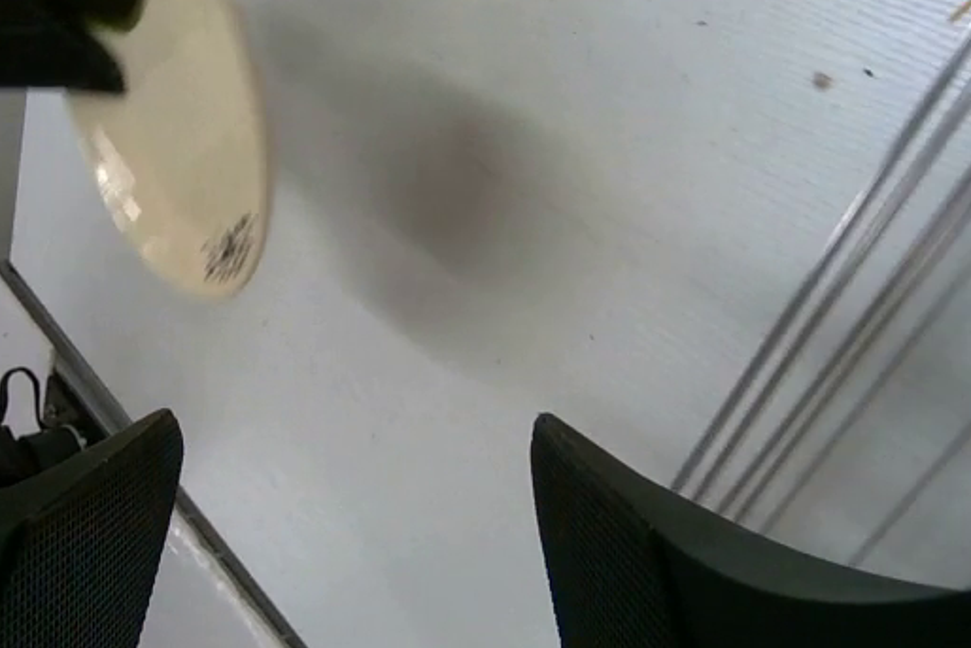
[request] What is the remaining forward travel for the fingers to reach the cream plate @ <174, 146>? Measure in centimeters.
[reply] 17.7
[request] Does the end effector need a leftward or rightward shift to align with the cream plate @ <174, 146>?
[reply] left
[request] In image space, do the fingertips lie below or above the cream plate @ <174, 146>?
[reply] below
